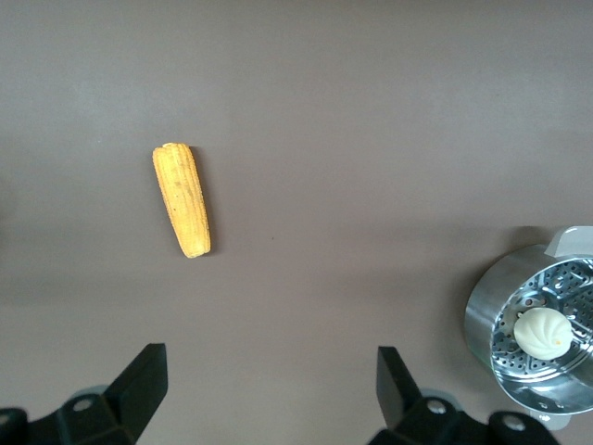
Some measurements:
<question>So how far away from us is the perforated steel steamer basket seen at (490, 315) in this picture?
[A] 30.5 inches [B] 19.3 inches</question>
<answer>[B]</answer>
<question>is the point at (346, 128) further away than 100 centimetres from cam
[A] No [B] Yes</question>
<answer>[A]</answer>
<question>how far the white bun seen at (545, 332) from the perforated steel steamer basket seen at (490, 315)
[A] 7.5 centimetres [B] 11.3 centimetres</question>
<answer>[B]</answer>
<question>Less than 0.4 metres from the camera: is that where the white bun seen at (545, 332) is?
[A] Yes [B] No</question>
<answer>[B]</answer>
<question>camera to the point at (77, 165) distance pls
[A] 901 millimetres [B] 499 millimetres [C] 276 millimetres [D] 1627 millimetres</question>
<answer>[B]</answer>
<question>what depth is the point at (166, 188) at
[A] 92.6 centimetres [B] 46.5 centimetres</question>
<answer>[B]</answer>
